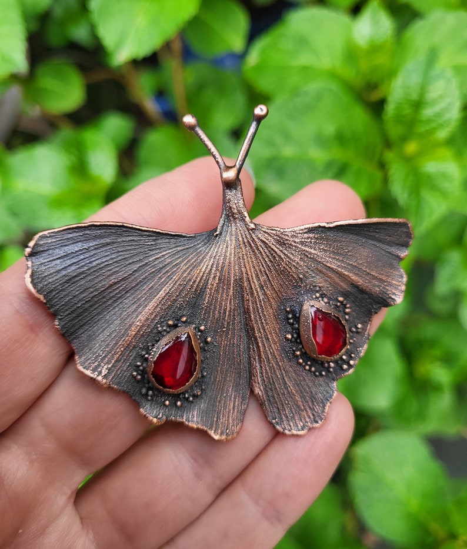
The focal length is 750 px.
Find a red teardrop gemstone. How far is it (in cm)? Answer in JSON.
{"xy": [175, 363], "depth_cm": 15.9}
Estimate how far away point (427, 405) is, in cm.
22.1
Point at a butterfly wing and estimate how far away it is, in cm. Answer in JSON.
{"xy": [144, 309], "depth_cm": 16.1}
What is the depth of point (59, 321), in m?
0.158
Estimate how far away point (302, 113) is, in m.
0.181
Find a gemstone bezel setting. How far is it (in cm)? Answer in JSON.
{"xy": [160, 349], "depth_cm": 15.9}
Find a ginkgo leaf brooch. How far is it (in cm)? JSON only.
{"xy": [220, 308], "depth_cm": 16.4}
